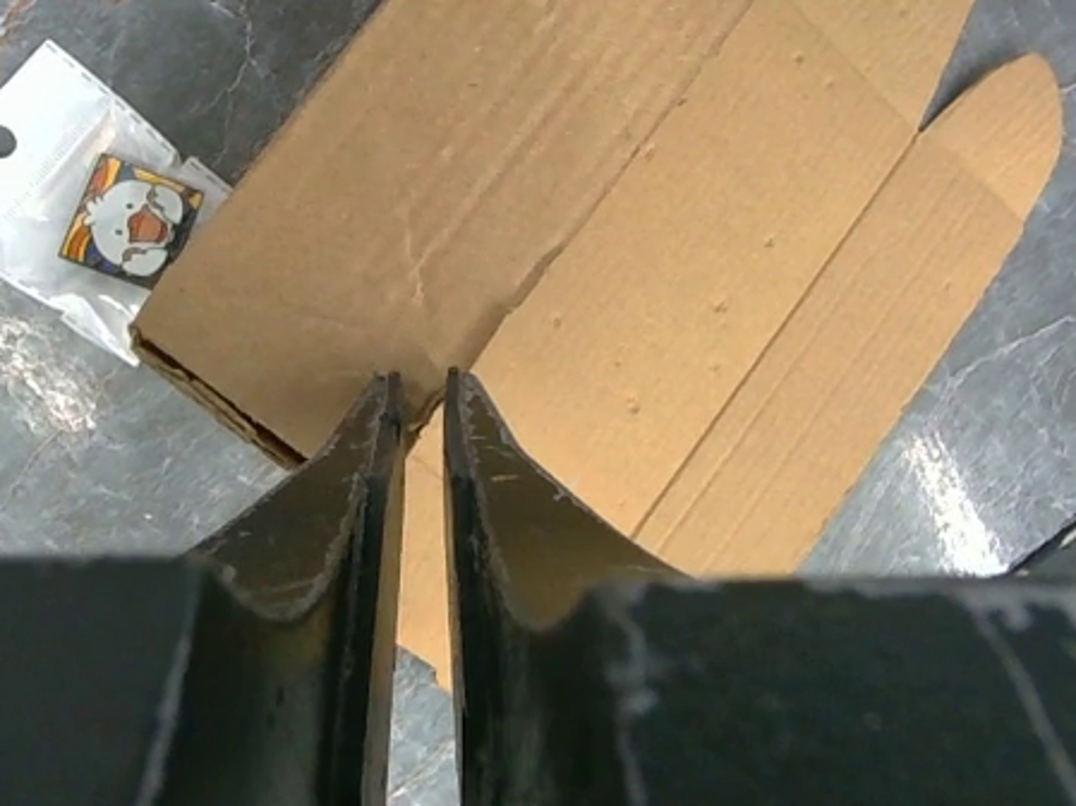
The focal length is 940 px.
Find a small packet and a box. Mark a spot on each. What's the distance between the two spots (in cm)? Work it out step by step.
Small packet: pixel (61, 190), depth ≈ 22.4 cm
Box: pixel (619, 169), depth ≈ 15.8 cm
Offset in the image plane ≈ 12.0 cm
Depth offset = 22.4 - 15.8 = 6.6 cm
Total distance = √(offset in the image plane² + depth offset²) = √(12.0² + 6.6²) = 13.7 cm
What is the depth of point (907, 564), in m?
0.307
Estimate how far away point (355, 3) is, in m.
0.241
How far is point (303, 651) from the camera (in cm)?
6.0
